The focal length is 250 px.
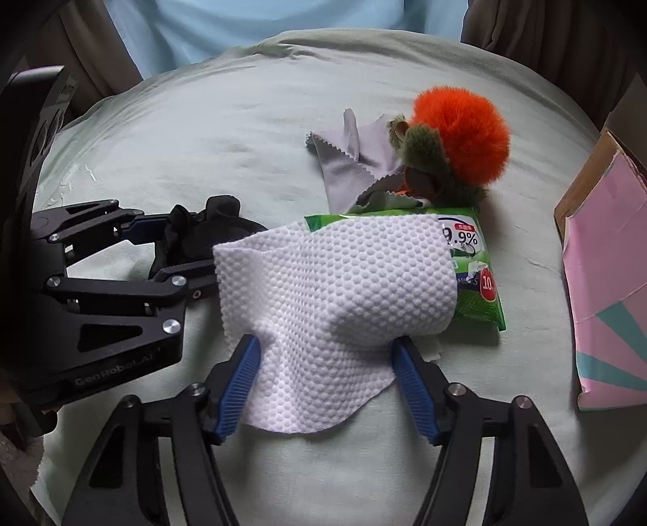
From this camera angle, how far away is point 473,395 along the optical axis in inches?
2.60

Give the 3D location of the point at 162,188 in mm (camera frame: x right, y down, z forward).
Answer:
(-141, -75, 172)

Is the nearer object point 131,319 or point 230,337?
point 131,319

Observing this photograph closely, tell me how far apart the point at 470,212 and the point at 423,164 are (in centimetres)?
3.7

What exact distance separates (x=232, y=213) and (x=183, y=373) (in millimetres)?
96

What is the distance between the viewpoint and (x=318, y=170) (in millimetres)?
162

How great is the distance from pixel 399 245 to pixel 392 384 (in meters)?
0.062

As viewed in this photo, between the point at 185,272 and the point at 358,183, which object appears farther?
the point at 358,183

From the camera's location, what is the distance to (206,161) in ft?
0.590

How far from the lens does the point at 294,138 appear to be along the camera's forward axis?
0.181m

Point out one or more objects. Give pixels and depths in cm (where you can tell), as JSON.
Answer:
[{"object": "sock", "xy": [201, 230], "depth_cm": 12.3}, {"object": "light blue curtain", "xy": [282, 20]}, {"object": "white dimpled cloth", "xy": [335, 295], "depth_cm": 9.6}, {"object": "green wet-wipe pack", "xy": [481, 291], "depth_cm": 9.7}]

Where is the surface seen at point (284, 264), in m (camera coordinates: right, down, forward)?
(-0.019, -0.005, 0.117)

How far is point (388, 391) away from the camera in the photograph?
101 mm

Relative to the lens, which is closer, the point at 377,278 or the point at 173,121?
the point at 377,278

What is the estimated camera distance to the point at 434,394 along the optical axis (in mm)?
71

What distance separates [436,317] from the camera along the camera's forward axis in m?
0.096

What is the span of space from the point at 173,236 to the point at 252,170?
0.081 metres

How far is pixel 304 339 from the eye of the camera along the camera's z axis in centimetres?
10.1
